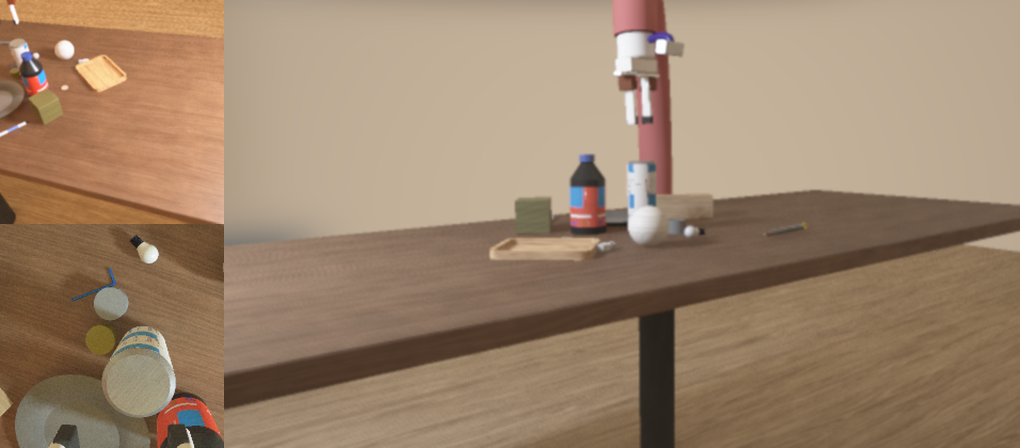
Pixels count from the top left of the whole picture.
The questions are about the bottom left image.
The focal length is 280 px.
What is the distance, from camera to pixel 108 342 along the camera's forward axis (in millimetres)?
303

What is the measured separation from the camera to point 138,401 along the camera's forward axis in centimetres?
19.1

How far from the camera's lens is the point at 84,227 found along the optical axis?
0.307m

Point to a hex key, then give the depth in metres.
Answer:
(98,288), 0.315 metres

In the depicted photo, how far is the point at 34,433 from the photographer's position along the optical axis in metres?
0.349

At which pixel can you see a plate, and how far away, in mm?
(98, 427), 340 mm

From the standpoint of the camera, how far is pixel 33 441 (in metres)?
0.351

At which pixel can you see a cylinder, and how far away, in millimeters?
[101,338], 303 millimeters

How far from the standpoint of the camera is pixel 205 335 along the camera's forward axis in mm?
308

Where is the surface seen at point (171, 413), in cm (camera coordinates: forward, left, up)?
(28.0, -6.2, -8.2)

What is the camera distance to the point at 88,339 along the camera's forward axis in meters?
0.305

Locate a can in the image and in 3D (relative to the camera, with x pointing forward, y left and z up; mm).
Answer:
(140,373), at (187, -19, -26)

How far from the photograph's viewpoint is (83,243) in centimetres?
31.1

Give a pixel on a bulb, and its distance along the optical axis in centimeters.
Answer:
[144, 250], 28.3 centimeters

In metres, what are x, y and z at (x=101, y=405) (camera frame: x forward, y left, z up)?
(0.332, 0.015, -0.086)

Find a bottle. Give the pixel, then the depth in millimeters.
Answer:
(202, 437), 218 millimeters

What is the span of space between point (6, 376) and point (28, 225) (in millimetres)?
196
